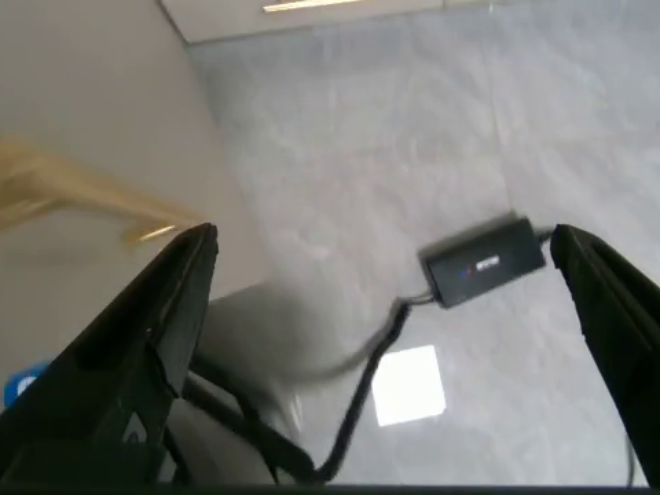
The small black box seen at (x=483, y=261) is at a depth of 76.1cm.
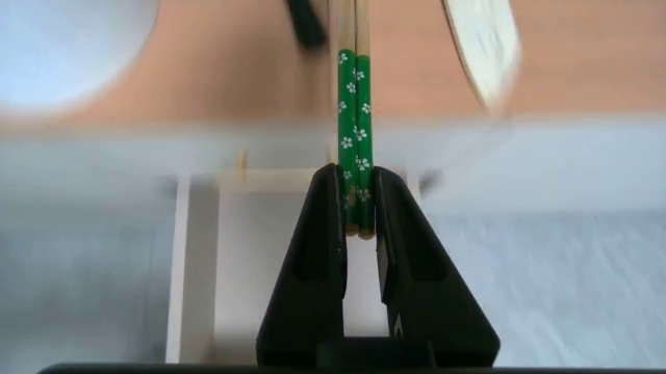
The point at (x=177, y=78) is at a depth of 24.6cm.
